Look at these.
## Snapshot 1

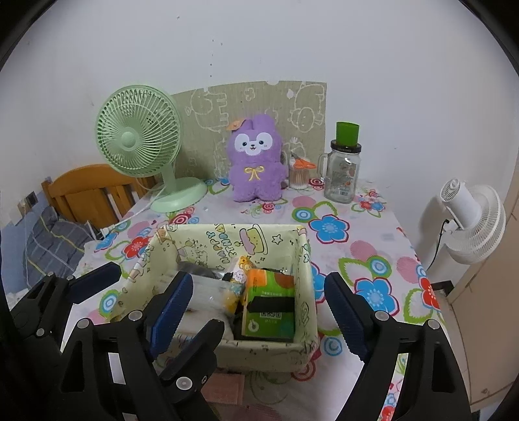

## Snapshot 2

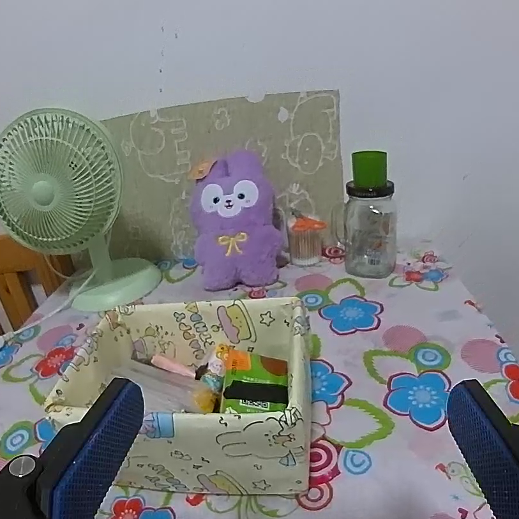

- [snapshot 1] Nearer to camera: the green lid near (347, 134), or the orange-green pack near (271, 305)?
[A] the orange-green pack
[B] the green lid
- [A]
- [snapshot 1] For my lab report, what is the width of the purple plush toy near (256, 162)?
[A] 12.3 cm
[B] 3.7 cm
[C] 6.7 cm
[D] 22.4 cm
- [A]
